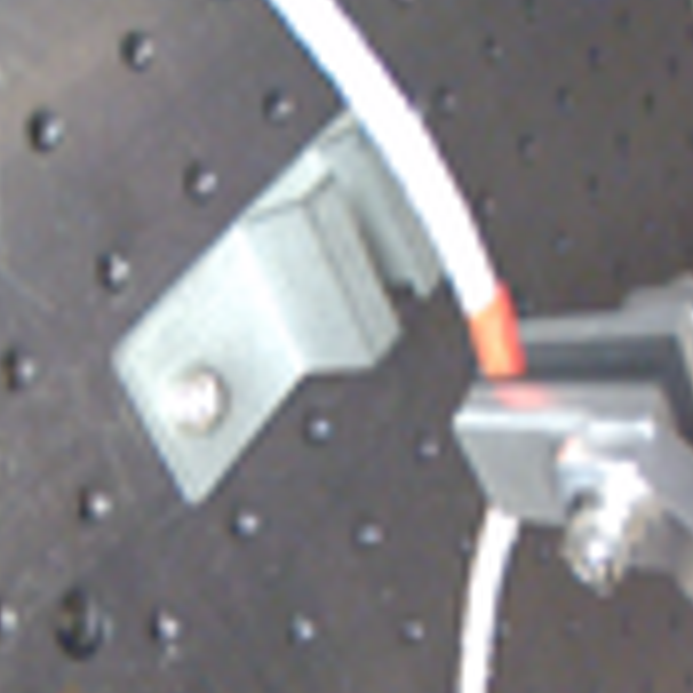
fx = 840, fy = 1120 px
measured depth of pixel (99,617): 6.2in
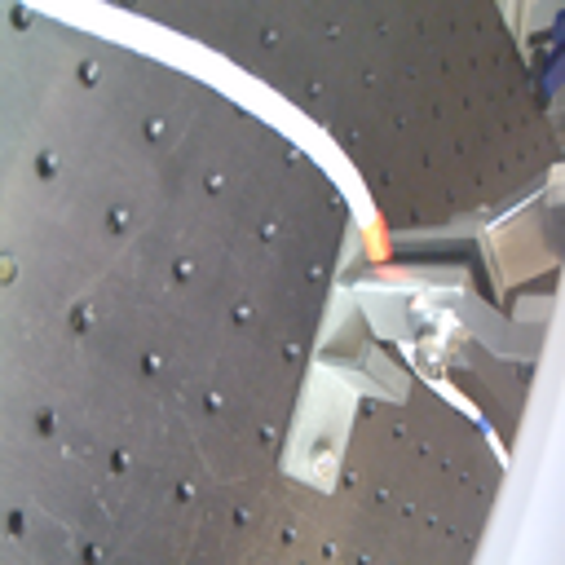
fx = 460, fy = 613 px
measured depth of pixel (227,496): 6.1in
